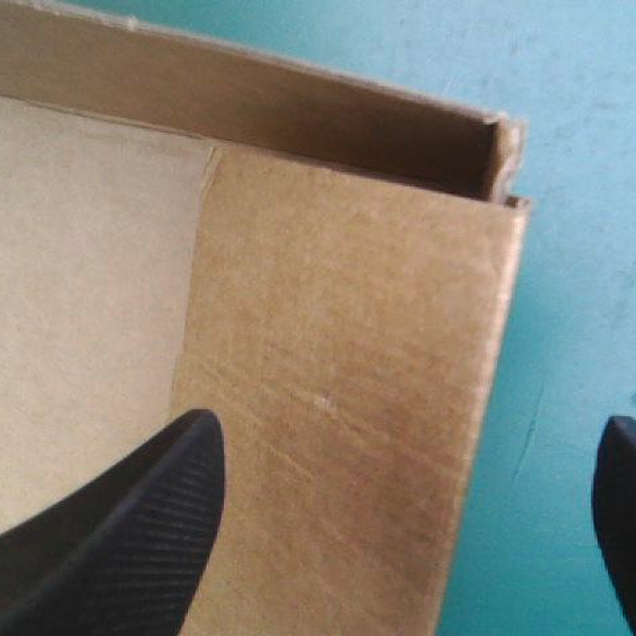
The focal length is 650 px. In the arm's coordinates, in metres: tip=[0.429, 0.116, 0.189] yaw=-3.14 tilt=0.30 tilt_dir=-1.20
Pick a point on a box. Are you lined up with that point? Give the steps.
Box: at (141, 284)
Where the gripper would land: (438, 353)
Gap right in the image ≈ -0.105 m
Gap up in the image ≈ 0.021 m
Image right, in the arm's axes = (cos(yaw), sin(yaw)) = (cos(-3.14), sin(-3.14)) = (-1.000, -0.002)
Image up, in the arm's axes = (-sin(yaw), cos(yaw)) = (0.002, -1.000)
Move = gap right · image right + gap up · image up = -0.105 · (-1.000, -0.002) + 0.021 · (0.002, -1.000) = (0.105, -0.021) m
Target = tip + move = (0.429, 0.116) + (0.105, -0.021) = (0.534, 0.095) m
Length of the move = √(0.105² + (-0.021)²) = 0.107 m
Lined up (within 0.02 m)? 0.107 ≥ 0.02, so no
